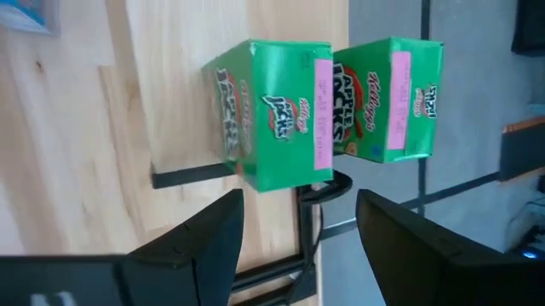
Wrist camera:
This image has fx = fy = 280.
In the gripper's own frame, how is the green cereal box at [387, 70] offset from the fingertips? Right 51 mm, up 46 mm, forward 64 mm
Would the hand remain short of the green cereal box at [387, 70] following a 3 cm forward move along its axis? Yes
